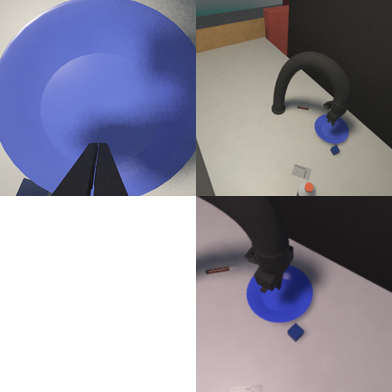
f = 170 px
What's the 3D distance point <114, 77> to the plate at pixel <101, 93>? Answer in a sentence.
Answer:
A straight line from point <114, 77> to the plate at pixel <101, 93> would be 0.018 m long.
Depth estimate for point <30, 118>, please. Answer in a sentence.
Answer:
The distance between the camera and point <30, 118> comes out to 0.150 m.
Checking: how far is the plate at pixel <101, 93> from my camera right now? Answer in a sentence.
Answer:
The distance between the lens and the plate at pixel <101, 93> is 0.147 m.
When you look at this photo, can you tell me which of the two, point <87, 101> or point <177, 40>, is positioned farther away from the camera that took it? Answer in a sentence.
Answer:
Comparing point <87, 101> with point <177, 40>, the object at greater depth is point <87, 101>.
